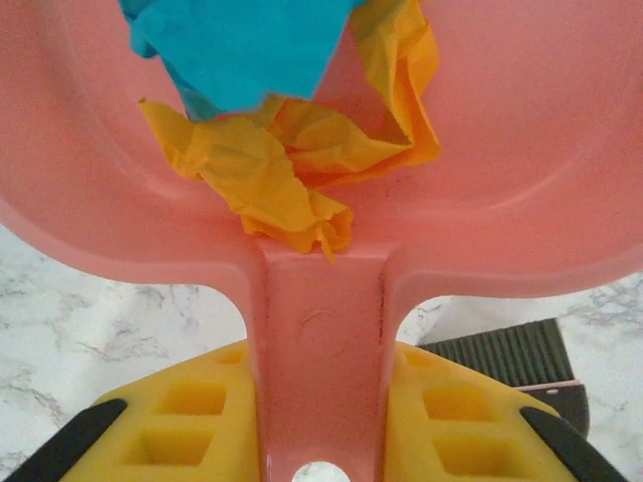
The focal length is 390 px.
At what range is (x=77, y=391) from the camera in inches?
13.94

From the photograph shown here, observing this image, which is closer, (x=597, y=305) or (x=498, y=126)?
(x=498, y=126)

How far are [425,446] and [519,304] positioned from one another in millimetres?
452

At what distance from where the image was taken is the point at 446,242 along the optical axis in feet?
0.27

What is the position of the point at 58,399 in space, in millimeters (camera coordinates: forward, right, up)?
(351, -235, -144)

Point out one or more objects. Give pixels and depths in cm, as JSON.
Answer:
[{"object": "flat pink plastic dustpan", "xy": [521, 151], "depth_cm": 9.0}]

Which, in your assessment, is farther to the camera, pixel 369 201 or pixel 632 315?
pixel 632 315

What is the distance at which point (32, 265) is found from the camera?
0.35m

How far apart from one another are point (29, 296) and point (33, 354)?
0.05 metres

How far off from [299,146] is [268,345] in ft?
0.14

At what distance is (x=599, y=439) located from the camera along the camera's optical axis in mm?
460

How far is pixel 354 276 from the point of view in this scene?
77mm

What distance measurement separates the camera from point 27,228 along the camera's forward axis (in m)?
0.07

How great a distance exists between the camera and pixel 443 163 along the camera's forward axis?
0.302ft

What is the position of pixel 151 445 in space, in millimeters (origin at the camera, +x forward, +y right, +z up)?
(63, -27, -33)

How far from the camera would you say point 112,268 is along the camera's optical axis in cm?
7.3

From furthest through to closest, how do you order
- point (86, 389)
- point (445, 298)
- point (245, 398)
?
point (445, 298), point (86, 389), point (245, 398)

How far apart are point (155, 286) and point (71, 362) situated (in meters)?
0.10
